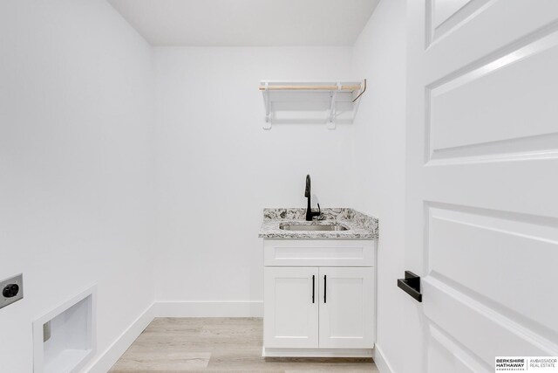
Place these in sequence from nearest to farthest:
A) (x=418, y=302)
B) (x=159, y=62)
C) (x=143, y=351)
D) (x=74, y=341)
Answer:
(x=418, y=302) → (x=74, y=341) → (x=143, y=351) → (x=159, y=62)

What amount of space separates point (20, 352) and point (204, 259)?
4.68 ft

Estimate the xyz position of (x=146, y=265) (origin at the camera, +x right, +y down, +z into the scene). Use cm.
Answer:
(-114, 67, 245)

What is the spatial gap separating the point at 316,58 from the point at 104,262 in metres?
2.28

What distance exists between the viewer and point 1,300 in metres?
1.14

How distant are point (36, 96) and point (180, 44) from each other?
1473 millimetres

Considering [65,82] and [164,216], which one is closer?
[65,82]

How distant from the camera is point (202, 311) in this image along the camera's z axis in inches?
102

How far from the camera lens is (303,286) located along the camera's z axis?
1.93m

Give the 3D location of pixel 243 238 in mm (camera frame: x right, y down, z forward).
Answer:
(-320, 473, 2594)

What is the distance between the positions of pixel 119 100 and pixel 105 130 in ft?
0.93

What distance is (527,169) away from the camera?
0.48 meters

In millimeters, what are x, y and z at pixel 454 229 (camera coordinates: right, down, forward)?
(407, 99, 663)

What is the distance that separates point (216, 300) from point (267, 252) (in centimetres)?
99

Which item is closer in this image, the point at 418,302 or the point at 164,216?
the point at 418,302

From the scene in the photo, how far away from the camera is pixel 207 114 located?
257 cm

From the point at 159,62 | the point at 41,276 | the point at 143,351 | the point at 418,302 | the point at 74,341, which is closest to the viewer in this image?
the point at 418,302

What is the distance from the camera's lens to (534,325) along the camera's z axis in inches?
18.6

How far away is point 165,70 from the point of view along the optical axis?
2.57 meters

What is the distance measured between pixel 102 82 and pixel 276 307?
185 cm

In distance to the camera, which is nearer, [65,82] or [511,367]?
[511,367]

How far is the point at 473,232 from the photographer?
60 cm

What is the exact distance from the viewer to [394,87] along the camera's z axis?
5.43ft
